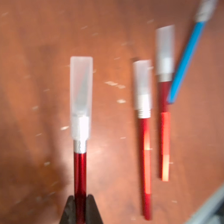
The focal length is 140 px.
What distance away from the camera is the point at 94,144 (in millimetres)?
123

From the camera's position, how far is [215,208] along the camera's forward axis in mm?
229

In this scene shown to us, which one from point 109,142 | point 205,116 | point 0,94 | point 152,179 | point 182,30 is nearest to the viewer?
point 0,94

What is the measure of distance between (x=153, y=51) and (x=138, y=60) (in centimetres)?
2.0

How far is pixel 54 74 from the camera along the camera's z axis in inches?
4.12

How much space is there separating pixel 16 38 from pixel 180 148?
19.1 centimetres

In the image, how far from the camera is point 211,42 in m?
0.216

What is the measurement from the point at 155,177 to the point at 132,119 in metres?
0.065

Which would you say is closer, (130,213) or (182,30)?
(130,213)

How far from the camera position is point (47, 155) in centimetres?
10.1

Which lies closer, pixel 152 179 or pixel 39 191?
pixel 39 191

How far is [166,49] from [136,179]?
12.9 cm

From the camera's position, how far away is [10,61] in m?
0.087

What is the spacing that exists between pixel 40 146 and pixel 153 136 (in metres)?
0.113

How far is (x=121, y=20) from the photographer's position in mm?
138

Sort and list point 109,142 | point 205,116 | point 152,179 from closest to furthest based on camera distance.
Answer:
point 109,142
point 152,179
point 205,116

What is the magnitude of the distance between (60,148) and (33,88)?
0.047 meters

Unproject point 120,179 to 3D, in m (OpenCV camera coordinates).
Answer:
(0.006, 0.059, 0.138)

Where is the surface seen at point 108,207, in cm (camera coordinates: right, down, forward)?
(-0.4, 8.1, 13.2)

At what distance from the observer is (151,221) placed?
162 mm

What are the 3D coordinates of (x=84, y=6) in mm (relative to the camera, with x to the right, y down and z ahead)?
(-23, -79, 118)

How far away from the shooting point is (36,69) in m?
0.097
